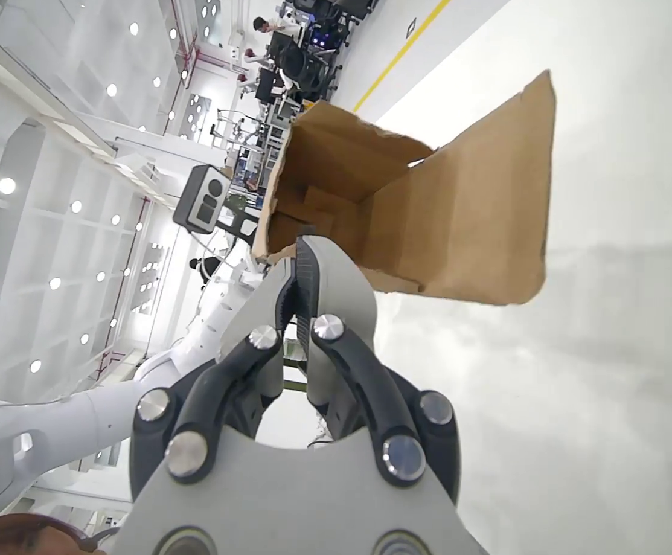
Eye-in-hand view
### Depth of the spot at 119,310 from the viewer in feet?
~19.1 ft

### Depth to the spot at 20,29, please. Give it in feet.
~7.8 ft

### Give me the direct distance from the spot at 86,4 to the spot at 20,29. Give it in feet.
~3.7 ft

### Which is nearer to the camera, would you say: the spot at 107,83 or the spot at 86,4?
The spot at 86,4

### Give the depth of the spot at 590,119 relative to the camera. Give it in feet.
~0.8 ft

